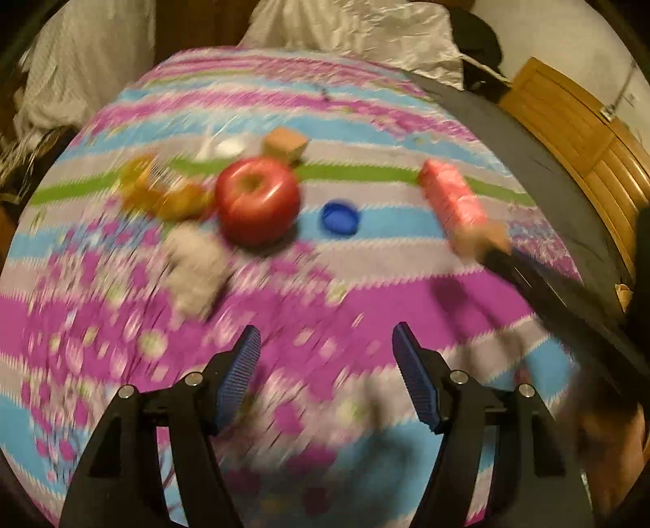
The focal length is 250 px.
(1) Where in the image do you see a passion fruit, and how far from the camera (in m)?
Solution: I can't spot any passion fruit.
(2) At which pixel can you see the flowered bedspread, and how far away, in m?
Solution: (366, 309), 0.20 meters
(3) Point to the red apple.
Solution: (258, 201)
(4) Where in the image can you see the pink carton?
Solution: (451, 199)
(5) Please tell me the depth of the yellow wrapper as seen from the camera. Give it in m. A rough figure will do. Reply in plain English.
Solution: Looks like 0.17 meters.
